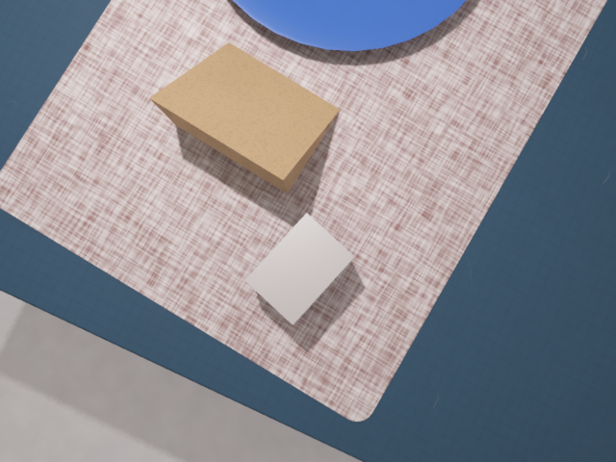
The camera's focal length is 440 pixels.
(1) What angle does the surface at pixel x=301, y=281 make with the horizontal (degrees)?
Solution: 0 deg.
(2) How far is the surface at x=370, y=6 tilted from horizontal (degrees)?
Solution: 17 deg.
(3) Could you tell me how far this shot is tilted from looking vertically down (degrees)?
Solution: 4 deg.
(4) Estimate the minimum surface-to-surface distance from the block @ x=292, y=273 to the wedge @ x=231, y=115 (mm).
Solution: 25 millimeters.
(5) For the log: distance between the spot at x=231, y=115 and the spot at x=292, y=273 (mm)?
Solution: 120 millimeters.
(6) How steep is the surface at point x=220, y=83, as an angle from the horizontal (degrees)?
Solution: 36 deg.
